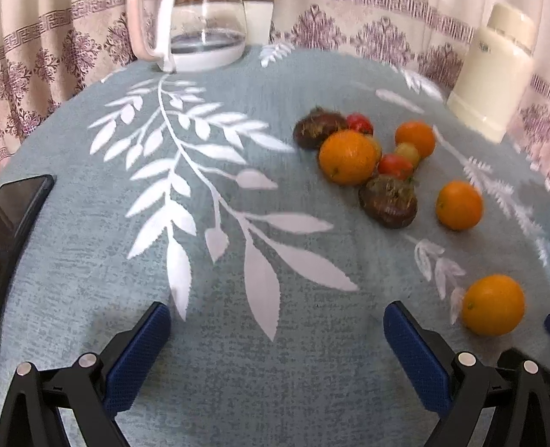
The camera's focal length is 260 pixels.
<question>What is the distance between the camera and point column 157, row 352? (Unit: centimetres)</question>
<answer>9.1 centimetres</answer>
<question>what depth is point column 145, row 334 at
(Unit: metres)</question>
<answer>0.085 metres</answer>
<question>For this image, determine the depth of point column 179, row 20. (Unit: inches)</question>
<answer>10.7 inches</answer>
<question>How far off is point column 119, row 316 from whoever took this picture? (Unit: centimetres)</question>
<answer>10.7 centimetres</answer>
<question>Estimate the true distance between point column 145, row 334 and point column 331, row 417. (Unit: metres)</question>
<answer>0.084 metres</answer>
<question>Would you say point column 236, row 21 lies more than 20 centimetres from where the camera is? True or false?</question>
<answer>True</answer>
